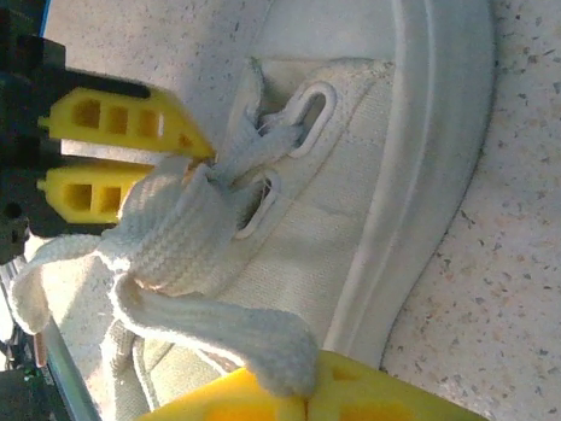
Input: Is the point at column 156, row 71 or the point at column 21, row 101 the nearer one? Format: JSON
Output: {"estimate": "point at column 21, row 101"}
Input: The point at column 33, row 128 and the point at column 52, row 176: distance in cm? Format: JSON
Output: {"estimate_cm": 1.8}
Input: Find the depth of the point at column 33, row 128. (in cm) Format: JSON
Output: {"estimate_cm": 17.2}
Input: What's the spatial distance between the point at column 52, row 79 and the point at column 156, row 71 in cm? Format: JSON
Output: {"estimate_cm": 17.2}
